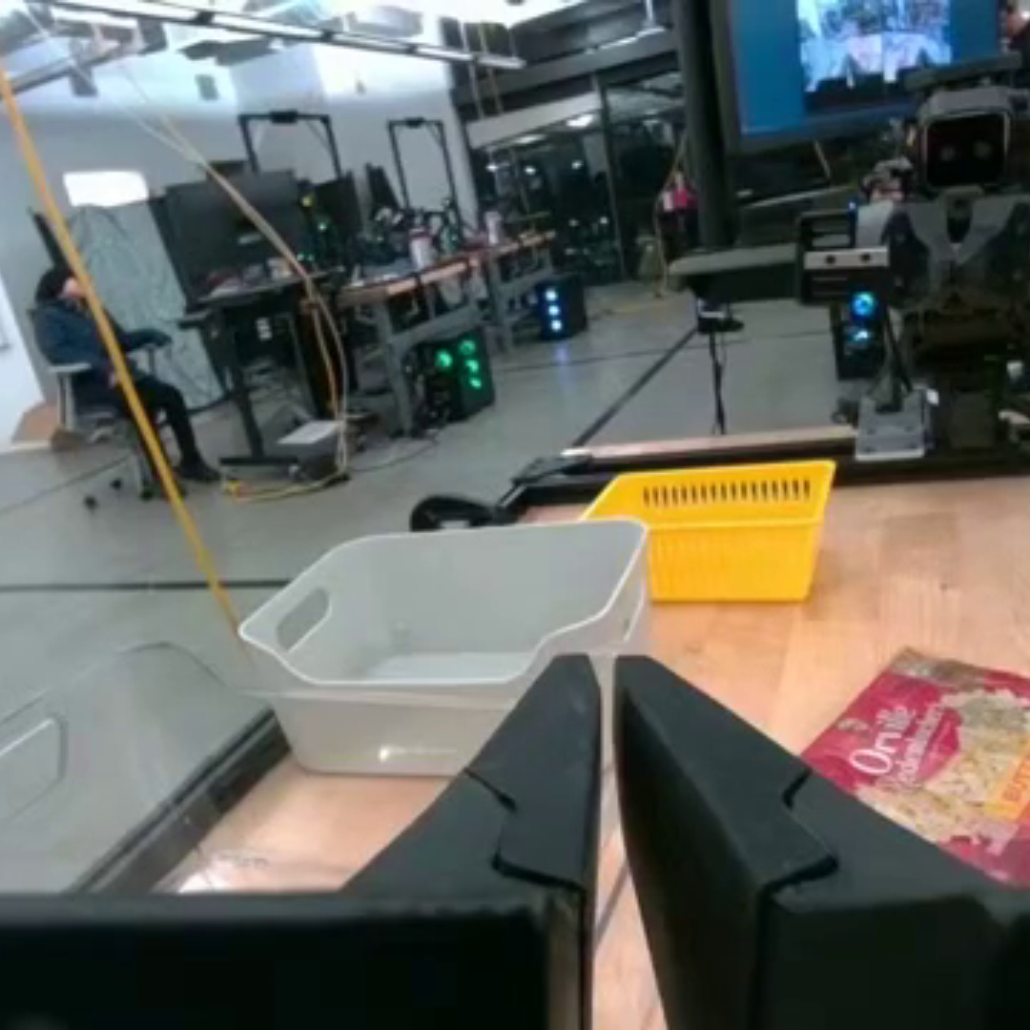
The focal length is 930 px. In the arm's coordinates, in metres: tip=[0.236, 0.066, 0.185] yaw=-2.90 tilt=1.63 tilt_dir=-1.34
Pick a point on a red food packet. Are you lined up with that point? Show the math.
Red food packet: pixel (965, 745)
Spot straight below the gripper: below the image
Gap right in the image ~ 0.145 m
Gap up in the image ~ 0.240 m
Image right, in the arm's axes = (cos(yaw), sin(yaw)) = (cos(-2.90), sin(-2.90)) = (-0.971, -0.239)
Image up, in the arm's axes = (-sin(yaw), cos(yaw)) = (0.239, -0.971)
Move = gap right * image right + gap up * image up = 0.145 * (-0.971, -0.239) + 0.240 * (0.239, -0.971) = (-0.083, -0.268) m
New position = tip + move = (0.236, 0.066) + (-0.083, -0.268) = (0.153, -0.202) m
Length of the move = sqrt((-0.083)**2 + (-0.268)**2) = 0.281 m
Lined up (within 0.02 m)? 0.281 >= 0.02, so no
